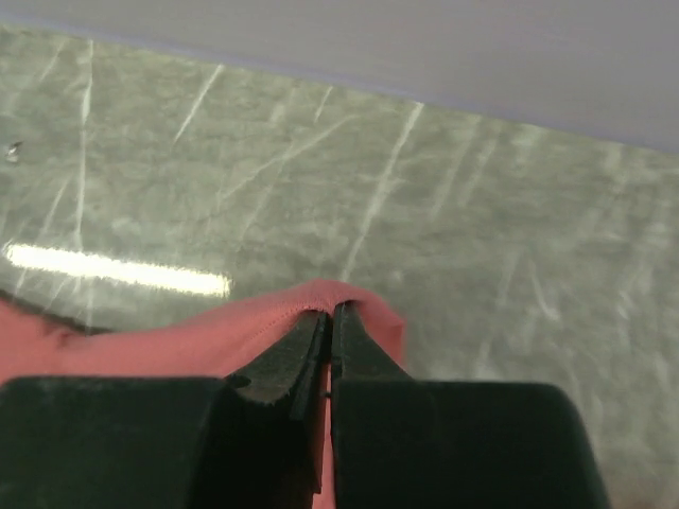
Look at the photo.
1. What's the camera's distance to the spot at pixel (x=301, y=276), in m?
approximately 0.294 m
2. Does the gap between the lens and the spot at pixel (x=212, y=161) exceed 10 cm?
yes
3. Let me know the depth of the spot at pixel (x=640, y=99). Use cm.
approximately 28.2 cm
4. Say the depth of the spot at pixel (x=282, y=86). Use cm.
approximately 30.5 cm
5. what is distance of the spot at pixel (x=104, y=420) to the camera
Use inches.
approximately 1.3 in
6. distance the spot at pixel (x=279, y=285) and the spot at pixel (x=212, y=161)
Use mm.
approximately 100 mm
